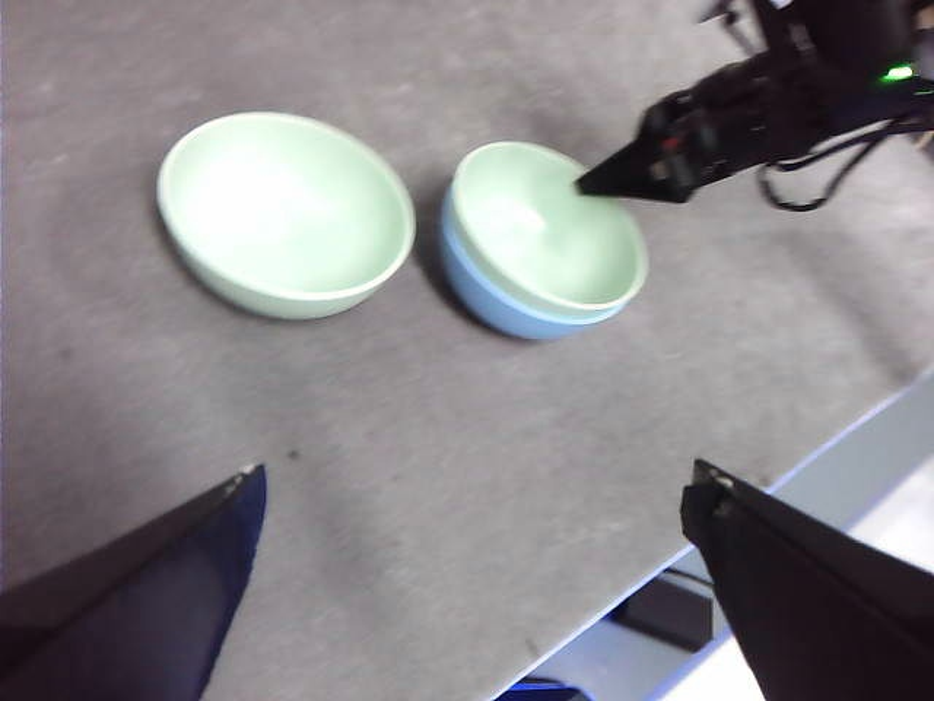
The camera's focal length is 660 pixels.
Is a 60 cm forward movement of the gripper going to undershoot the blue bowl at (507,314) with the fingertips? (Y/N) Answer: N.
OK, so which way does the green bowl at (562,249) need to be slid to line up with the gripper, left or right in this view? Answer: left
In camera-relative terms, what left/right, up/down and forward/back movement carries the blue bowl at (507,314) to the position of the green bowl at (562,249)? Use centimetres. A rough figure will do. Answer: right: 4, then up: 5, then forward: 8
